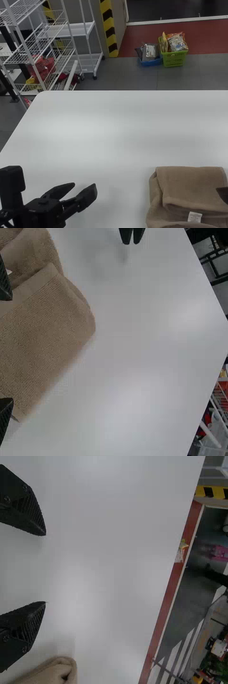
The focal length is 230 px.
Prompt: depth of pixel (207, 417)
[millimeters] Tell me briefly.
Response: That's 1863 mm.

Prompt: Give me the depth of pixel (189, 429). [millimeters] Tell me briefly.
Response: 519 mm from the camera.

Prompt: Who's closer to the camera, pixel (167, 396) or the towel near (29, 327)? Tell me briefly.
Response: The towel near (29, 327) is the nearer one.

Prompt: Where along the depth axis is pixel (16, 290), counting from the camera, in millimeters? Tell me briefly.
Response: Looks like 261 mm.

Prompt: Where along the depth axis is pixel (205, 398), counting from the camera, in millimeters? Tell me briefly.
Response: It's 594 mm away.

Prompt: I want to know how far pixel (143, 389) is from the camera. [millimeters] Tell me briefly.
Response: Its depth is about 445 mm.

Prompt: What's the range from the camera to pixel (19, 402), in millimeters? Tell me briefly.
Response: 252 mm from the camera.

Prompt: how far is it pixel (189, 429) to the towel near (29, 327)
[millimeters] Tell me briefly.
Response: Around 431 mm, point to point.

